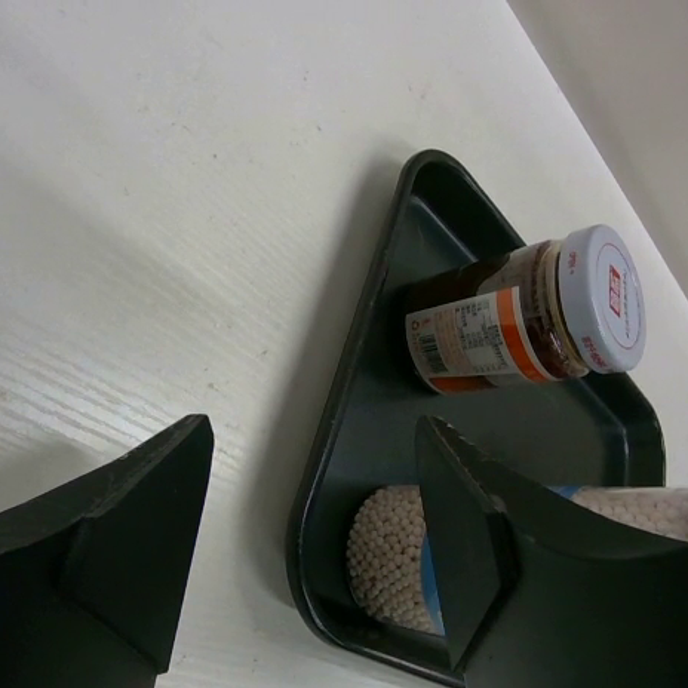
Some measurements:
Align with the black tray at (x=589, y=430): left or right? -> Right.
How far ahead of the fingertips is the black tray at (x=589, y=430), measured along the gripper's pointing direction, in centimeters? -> 14.9 cm.
